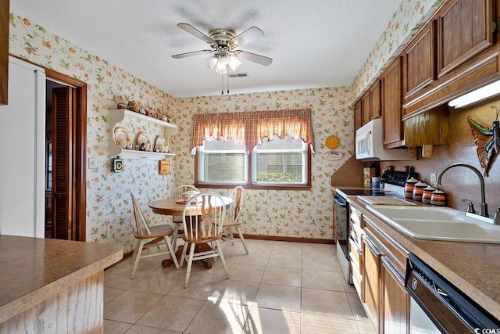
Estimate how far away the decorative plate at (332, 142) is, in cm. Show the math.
Edge pixels: (332, 134), (332, 150)
Real span ≈ 24.3 cm
Span in the image = 150 - 134 = 16 px
Focal length ≈ 230 px
Depth = focal length · real span / span in the image = 230 · 24.3 / 16 = 349.3 cm
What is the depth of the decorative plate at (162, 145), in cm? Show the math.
Edge pixels: (161, 135), (161, 152)
Real span ≈ 27.1 cm
Span in the image = 152 - 135 = 17 px
Depth = focal length · real span / span in the image = 230 · 27.1 / 17 = 366.6 cm
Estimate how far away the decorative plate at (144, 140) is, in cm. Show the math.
Edge pixels: (143, 131), (143, 150)
Real span ≈ 27.2 cm
Span in the image = 150 - 131 = 19 px
Depth = focal length · real span / span in the image = 230 · 27.2 / 19 = 329.3 cm
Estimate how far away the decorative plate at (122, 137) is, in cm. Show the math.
Edge pixels: (118, 126), (124, 149)
Real span ≈ 29.0 cm
Span in the image = √((124 - 118)² + (149 - 126)²) = 24 px
Depth = focal length · real span / span in the image = 230 · 29.0 / 24 = 277.9 cm
